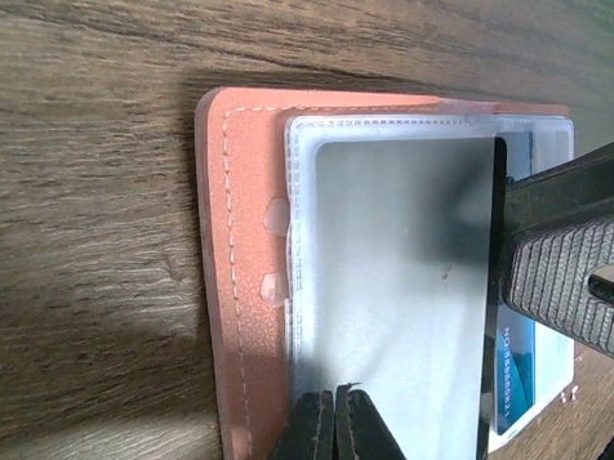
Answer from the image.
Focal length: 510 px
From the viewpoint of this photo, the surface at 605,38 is 0.22 m away.
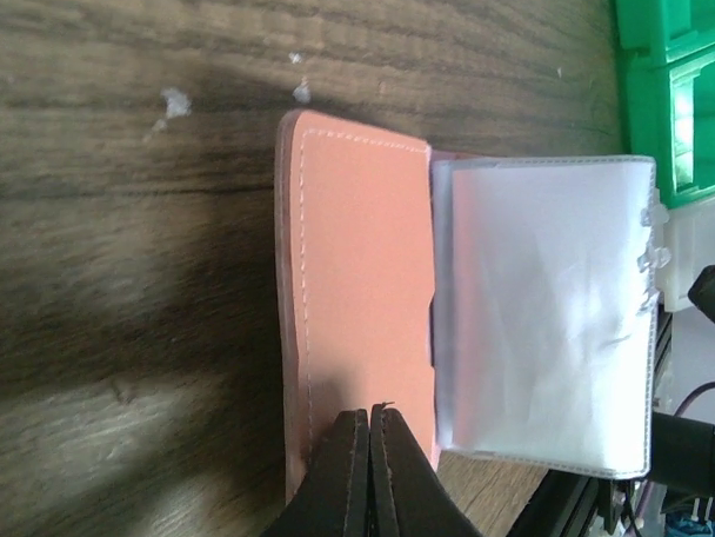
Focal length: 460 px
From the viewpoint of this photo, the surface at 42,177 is 0.07 m away.
